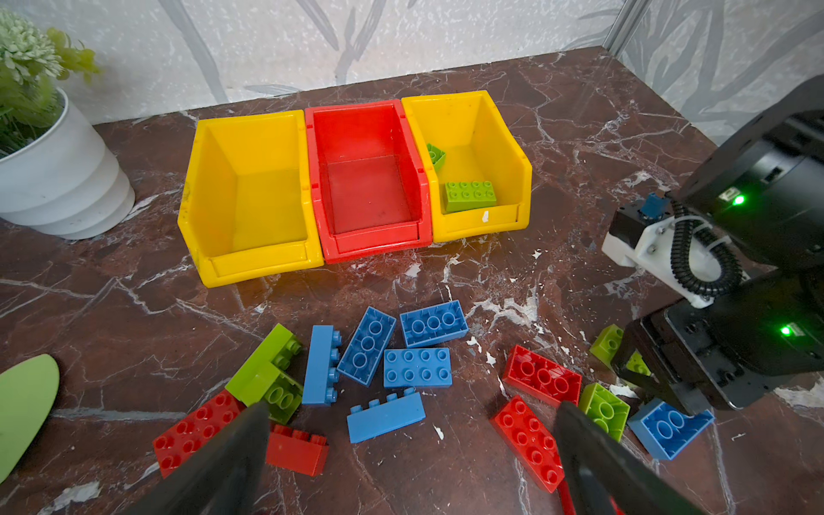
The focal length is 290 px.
1. If the two objects were slid sideways until they lined up along the camera's line of sight, which would be blocked from view, the green lego at (605, 408) or the lime green brick at (442, 156)?
The lime green brick.
2. Would moving the green lego at (605, 408) a bit to the left, as the camera sees it, bring it sideways closer to the lime green brick at (442, 156)?
Yes.
3. Would panning the wrist camera slightly left bring the green lego at (605, 408) nearer the image centre?
No.
4. A caption banner slides in from one edge of the photo. From which edge, bottom or top, must it come to cover the green lego at (605, 408) before the lime green brick at (442, 156)?
Bottom.
5. If y increases upward from the bottom of the image, is the y of the lime green brick at (442, 156) minus the y of the green lego at (605, 408) negative or positive?
Positive.
6. If they were matching objects, which would take up more pixels in this wrist-camera shot, the green lego at (605, 408) or the lime green brick at (442, 156)?
The green lego.
